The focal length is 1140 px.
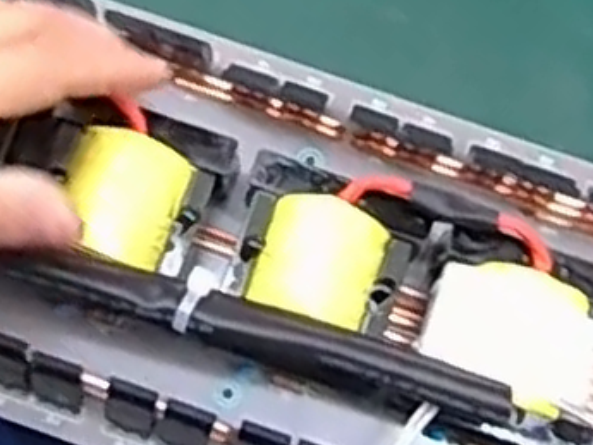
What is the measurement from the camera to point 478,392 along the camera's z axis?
0.306 meters

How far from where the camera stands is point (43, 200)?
27.9cm

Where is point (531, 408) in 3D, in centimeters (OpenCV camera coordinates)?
(6.5, 5.2, 32.0)

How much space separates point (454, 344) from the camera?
1.065 ft

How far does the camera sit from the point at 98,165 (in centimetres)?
32.1

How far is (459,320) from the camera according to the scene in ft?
1.071

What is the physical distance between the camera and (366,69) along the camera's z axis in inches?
15.19

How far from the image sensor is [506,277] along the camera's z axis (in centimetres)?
32.5

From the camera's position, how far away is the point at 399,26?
389mm

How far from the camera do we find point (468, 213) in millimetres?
325

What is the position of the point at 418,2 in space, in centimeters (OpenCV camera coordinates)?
(4.1, -7.5, 39.0)

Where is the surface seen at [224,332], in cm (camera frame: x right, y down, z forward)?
(-2.0, 2.9, 30.4)
